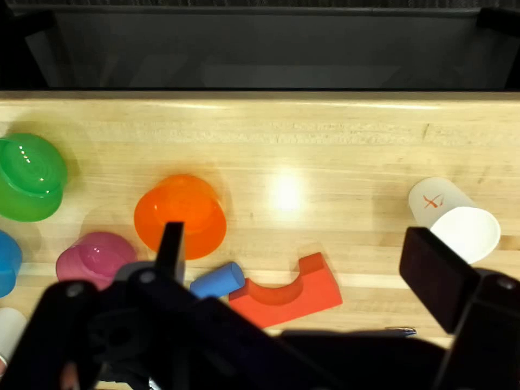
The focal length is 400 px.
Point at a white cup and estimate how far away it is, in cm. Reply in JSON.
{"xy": [466, 226], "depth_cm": 42.6}
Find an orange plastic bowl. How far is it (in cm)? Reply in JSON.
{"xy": [181, 201], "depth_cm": 53.4}
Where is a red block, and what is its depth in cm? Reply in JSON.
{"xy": [268, 306], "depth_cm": 58.2}
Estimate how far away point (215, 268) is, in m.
0.599
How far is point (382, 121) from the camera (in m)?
0.465
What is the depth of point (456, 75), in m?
1.365
